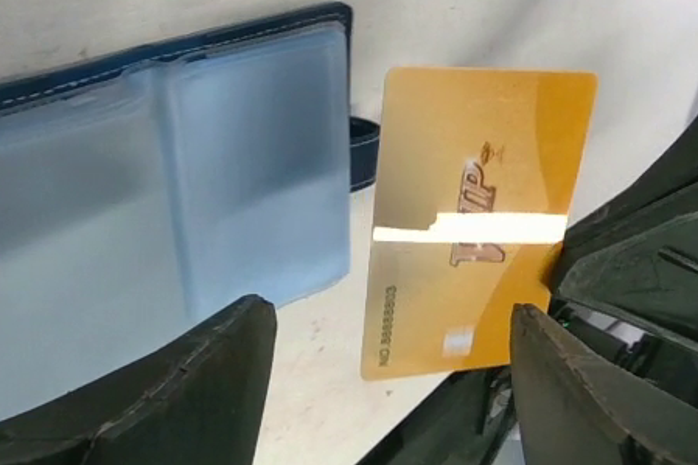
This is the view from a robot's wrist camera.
Turning the picture 90 degrees clockwise into portrait, which half would hold the card holder at (59, 209), the top or bottom?
1: top
2: bottom
Answer: 1: top
After spinning the image half a turn, is the tan-gold credit card at (485, 128) on the right-hand side?
1: no
2: yes
Answer: 1: no
